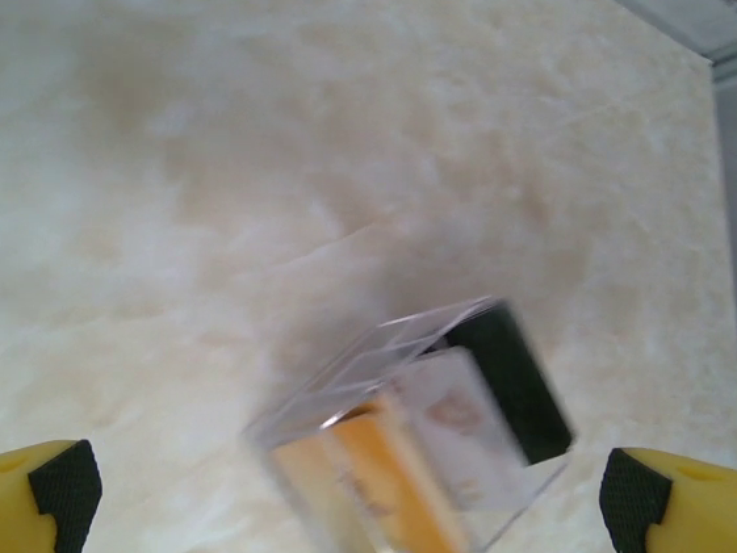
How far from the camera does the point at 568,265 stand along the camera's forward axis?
1.307 feet

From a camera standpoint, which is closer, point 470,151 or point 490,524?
point 490,524

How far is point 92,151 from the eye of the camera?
0.698 ft

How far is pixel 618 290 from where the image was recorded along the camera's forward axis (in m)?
0.43

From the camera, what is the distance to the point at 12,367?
0.19 meters

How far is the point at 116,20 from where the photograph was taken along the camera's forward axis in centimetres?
22.5

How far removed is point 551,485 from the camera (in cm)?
35.7

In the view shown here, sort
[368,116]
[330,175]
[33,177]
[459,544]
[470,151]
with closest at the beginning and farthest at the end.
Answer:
1. [33,177]
2. [459,544]
3. [330,175]
4. [368,116]
5. [470,151]

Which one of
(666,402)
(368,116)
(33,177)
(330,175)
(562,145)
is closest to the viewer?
(33,177)

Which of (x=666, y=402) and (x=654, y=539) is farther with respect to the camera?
(x=666, y=402)

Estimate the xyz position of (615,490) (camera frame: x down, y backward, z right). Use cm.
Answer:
(3.8, -9.1, 4.3)

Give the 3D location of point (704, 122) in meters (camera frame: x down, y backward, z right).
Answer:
(-0.169, -0.580, 0.369)

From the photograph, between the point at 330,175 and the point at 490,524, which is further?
the point at 490,524

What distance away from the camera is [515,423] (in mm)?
254

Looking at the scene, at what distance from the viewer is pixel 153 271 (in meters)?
0.22

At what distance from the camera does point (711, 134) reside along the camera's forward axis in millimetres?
586

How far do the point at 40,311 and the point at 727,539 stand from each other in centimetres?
21.6

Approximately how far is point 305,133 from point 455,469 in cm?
18.6

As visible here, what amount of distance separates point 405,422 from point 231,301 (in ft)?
0.32

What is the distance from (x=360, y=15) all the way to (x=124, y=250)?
0.652 feet

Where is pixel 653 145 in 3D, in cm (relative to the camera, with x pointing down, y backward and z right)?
(-12.6, -50.4, 27.3)

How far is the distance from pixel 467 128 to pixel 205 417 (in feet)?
0.81

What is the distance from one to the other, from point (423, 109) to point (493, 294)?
0.13m
